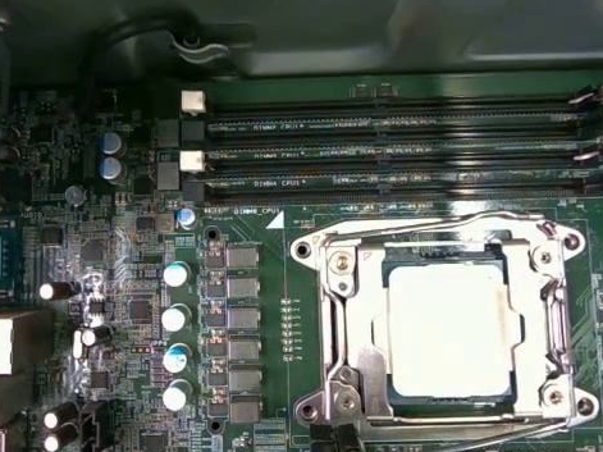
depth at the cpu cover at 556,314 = 17.8 cm
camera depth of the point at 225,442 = 17.5 cm
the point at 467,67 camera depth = 18.7 cm
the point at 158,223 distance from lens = 17.8 cm
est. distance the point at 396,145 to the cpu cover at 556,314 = 7.8 cm
